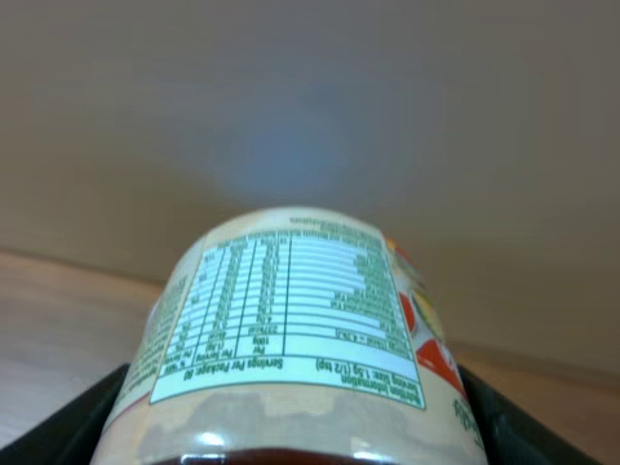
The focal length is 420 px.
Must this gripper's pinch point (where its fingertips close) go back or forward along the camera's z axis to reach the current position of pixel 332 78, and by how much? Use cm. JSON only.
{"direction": "forward", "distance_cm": 9.8}

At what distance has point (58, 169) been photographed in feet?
0.958

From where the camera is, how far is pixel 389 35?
0.173m

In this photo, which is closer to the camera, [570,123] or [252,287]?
[252,287]

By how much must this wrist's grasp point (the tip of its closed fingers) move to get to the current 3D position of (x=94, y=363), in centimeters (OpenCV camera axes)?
(-16.7, 7.0, 23.1)

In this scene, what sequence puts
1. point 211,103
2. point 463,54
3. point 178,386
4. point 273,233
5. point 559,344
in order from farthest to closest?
point 559,344, point 211,103, point 463,54, point 273,233, point 178,386

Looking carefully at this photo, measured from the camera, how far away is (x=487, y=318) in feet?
1.002

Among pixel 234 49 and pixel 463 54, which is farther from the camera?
pixel 234 49

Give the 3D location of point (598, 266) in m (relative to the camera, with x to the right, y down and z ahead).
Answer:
(0.165, 0.020, 0.244)

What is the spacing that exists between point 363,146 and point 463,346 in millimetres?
204

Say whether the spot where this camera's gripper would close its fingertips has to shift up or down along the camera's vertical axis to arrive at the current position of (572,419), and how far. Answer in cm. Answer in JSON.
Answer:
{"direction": "down", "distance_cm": 9.9}

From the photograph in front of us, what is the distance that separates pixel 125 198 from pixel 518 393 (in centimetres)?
32.3

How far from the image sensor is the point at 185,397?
0.204 ft

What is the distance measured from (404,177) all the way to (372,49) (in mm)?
73

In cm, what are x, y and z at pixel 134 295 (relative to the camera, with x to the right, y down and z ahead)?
(-15.7, 5.6, 36.9)

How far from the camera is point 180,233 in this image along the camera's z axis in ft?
1.037

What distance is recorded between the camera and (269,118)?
0.219m

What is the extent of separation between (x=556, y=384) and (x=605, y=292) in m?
0.100

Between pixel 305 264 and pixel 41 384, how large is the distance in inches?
13.01

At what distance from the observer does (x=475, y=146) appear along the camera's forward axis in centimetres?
20.4

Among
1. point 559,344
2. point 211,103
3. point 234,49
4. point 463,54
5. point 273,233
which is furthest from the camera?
point 559,344

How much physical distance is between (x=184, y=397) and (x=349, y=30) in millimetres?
161

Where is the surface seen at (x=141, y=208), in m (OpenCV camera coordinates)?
(-0.125, -0.018, 0.305)

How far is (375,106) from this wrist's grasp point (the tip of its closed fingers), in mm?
145

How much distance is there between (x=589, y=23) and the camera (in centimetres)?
15.4

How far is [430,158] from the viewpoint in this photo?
0.705ft

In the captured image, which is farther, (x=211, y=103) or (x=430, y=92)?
(x=211, y=103)
